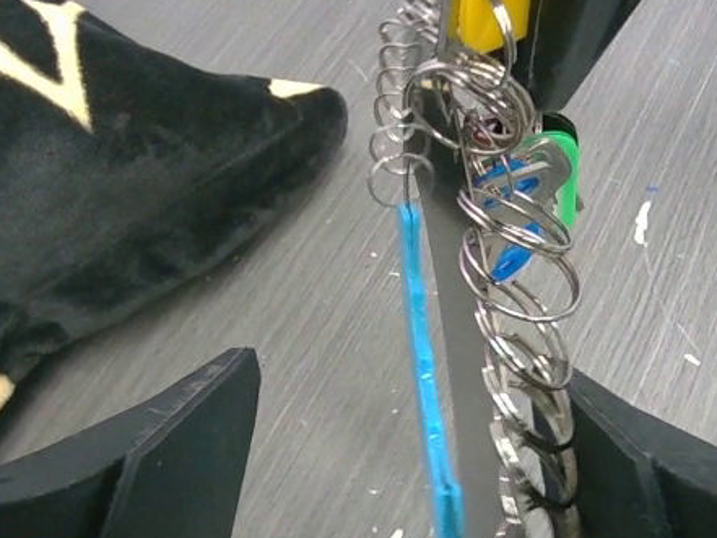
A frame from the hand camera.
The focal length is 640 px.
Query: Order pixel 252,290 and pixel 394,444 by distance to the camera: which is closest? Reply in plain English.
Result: It looks like pixel 394,444 is nearer.
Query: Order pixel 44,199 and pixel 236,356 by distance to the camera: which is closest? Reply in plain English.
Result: It looks like pixel 236,356 is nearer.
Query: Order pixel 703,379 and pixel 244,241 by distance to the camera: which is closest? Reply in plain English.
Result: It looks like pixel 703,379 is nearer.
